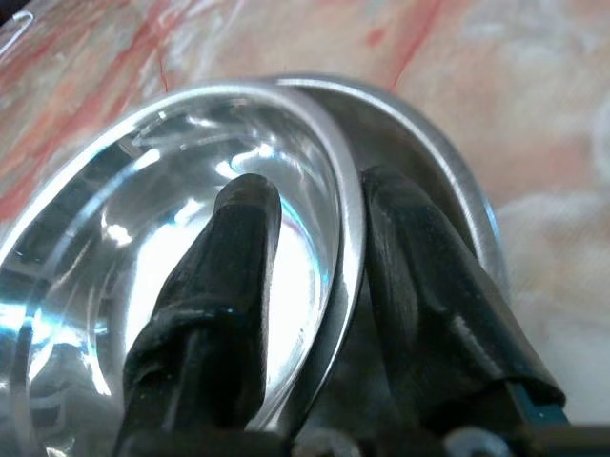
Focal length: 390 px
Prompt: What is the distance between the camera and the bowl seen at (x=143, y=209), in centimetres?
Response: 16.6 centimetres.

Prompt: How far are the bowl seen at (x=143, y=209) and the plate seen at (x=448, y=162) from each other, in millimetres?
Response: 125 millimetres.

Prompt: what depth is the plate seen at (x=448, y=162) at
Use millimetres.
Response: 119 millimetres.

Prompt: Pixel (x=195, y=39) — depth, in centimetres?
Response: 30.4 centimetres.

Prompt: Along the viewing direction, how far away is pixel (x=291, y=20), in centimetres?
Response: 24.9 centimetres.

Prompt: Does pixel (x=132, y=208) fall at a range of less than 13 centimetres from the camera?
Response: No.

